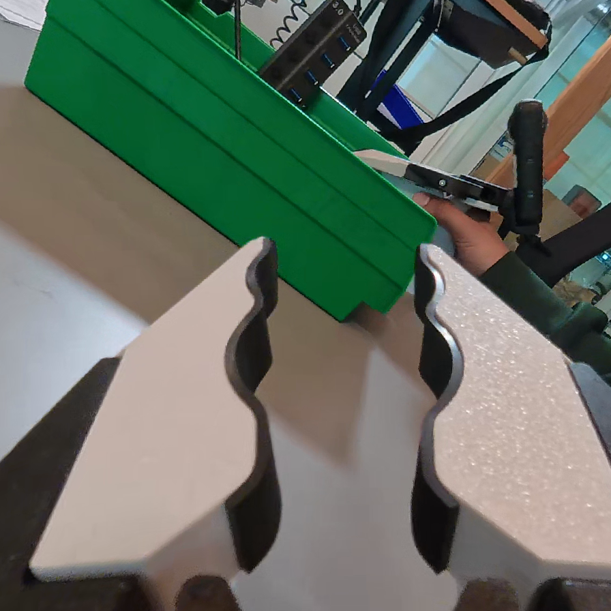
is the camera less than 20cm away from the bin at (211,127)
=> Nope.
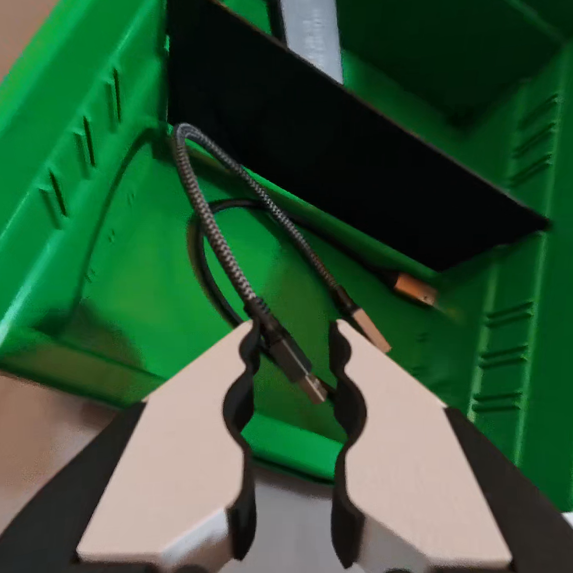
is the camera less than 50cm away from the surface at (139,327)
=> Yep.
